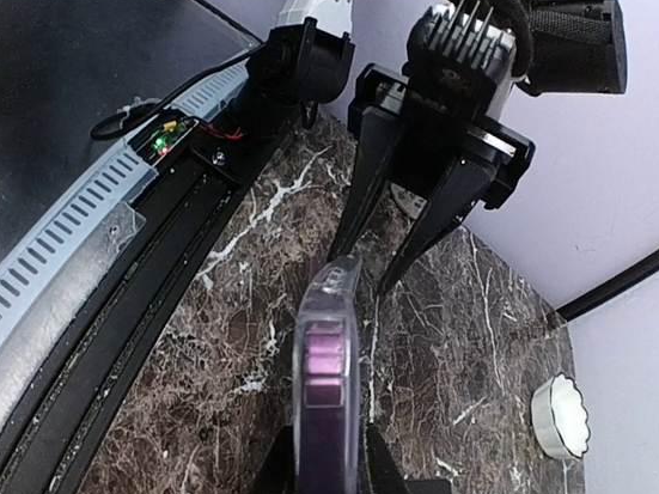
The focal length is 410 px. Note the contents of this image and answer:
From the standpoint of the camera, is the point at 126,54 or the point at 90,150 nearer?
the point at 90,150

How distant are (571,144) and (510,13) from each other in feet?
1.934

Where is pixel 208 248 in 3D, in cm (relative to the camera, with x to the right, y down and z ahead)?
(-10.5, 0.1, 34.8)

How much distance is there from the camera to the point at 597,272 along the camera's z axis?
75.0 centimetres

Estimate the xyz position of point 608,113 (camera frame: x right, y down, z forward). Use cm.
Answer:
(44.9, -21.1, 52.9)

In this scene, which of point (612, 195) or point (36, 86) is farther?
point (612, 195)

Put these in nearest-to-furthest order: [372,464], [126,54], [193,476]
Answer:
[372,464] → [193,476] → [126,54]

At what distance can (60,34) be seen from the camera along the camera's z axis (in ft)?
1.132

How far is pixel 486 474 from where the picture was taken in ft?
1.339

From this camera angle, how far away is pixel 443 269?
567 millimetres

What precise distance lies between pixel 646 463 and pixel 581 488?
4.82 inches

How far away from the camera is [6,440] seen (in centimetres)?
17.6

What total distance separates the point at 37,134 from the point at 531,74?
0.380 metres

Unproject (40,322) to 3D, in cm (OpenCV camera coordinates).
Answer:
(-19.6, 5.3, 22.7)

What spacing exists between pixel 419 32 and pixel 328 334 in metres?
0.108

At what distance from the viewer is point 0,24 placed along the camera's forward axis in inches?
11.67

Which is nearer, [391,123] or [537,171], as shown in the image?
[391,123]

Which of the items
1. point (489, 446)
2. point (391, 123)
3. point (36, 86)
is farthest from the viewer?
point (489, 446)

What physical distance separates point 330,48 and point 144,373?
0.327m

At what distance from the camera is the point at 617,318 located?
0.707 metres

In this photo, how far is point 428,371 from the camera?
1.442 ft

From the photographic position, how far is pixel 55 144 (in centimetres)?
29.3

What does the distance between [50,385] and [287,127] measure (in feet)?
1.340
